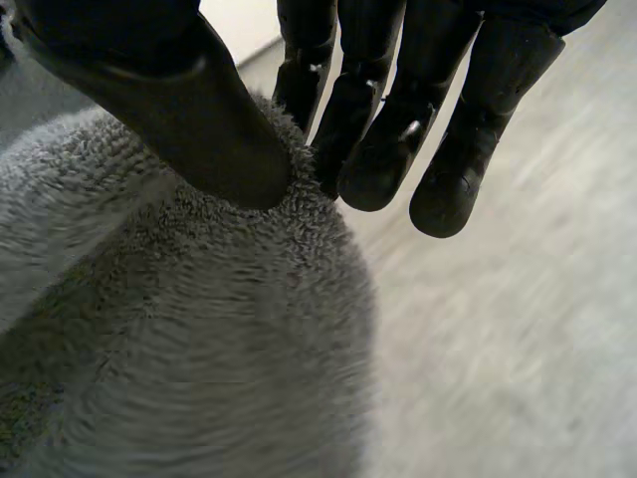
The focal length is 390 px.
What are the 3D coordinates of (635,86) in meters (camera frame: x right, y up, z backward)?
(0.586, 0.274, -0.711)

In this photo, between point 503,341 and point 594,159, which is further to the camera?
point 594,159

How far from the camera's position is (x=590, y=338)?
1.766ft

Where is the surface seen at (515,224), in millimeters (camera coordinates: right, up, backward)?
(319, 18, -623)

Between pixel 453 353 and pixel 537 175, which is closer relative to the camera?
pixel 453 353

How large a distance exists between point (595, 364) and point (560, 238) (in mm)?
188

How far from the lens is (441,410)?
52.1cm

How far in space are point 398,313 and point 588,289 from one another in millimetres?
278

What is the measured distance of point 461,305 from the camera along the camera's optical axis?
58.3 centimetres

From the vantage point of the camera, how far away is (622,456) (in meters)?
0.471

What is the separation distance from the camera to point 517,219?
2.053ft

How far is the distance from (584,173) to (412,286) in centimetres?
35.3

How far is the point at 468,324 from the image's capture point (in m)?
0.570

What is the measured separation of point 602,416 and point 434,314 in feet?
0.776

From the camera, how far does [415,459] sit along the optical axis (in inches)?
19.61

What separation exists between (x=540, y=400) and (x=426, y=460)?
171 millimetres

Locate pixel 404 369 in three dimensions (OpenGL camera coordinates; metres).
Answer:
(0.126, -0.189, -0.552)

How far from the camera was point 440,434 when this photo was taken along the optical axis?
508 mm

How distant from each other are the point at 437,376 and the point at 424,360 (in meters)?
0.027

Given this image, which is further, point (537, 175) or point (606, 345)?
point (537, 175)

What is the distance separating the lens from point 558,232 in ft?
1.995
